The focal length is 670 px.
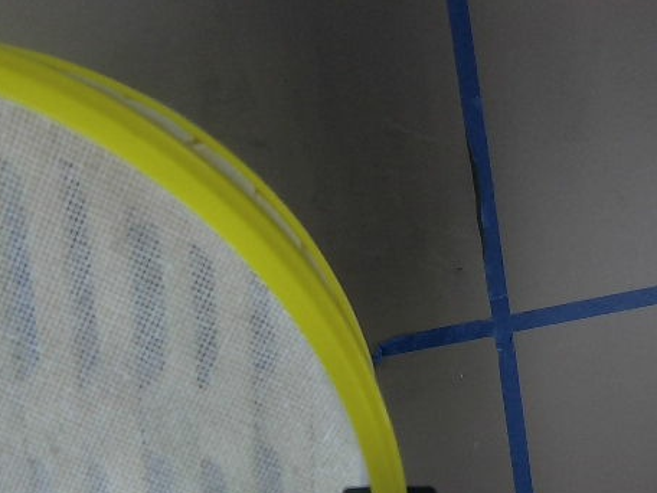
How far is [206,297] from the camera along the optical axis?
0.508 ft

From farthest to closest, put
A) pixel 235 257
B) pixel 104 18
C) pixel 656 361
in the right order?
1. pixel 656 361
2. pixel 104 18
3. pixel 235 257

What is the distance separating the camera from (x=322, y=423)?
0.157m

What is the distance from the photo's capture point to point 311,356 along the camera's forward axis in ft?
0.503

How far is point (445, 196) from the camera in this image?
338 mm

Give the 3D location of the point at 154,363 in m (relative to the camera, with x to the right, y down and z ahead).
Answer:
(-0.041, 0.028, 0.159)

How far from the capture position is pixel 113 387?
0.160 m

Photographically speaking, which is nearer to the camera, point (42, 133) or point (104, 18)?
point (42, 133)

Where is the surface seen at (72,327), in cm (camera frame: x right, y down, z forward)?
(-6.0, 1.9, 15.7)

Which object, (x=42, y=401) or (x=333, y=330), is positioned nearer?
(x=333, y=330)

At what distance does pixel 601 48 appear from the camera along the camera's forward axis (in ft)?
1.092

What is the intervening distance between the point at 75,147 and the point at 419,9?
0.228 m

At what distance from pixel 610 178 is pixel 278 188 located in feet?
0.557

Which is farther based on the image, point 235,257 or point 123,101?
point 235,257

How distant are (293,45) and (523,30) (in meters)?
0.113

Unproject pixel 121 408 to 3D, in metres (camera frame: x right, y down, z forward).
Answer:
(-0.050, 0.039, 0.161)

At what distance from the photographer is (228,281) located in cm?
15.3

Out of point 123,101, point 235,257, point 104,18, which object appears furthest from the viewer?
point 104,18

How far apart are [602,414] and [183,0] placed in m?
0.303

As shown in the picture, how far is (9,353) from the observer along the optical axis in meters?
0.158

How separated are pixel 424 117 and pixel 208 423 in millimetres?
216

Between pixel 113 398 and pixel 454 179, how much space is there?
22.3cm

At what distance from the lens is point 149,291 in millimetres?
155
